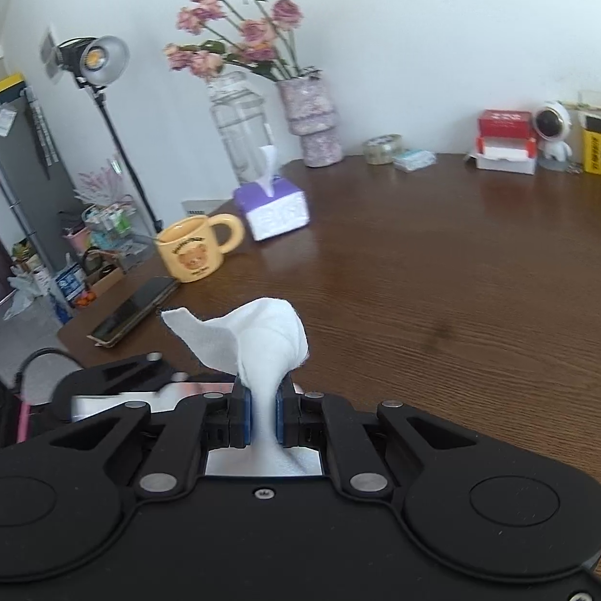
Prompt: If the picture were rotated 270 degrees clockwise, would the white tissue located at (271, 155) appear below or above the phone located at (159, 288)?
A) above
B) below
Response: A)

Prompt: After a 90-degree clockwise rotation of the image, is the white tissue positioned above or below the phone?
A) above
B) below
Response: B)

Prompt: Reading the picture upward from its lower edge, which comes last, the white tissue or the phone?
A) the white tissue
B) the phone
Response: A)

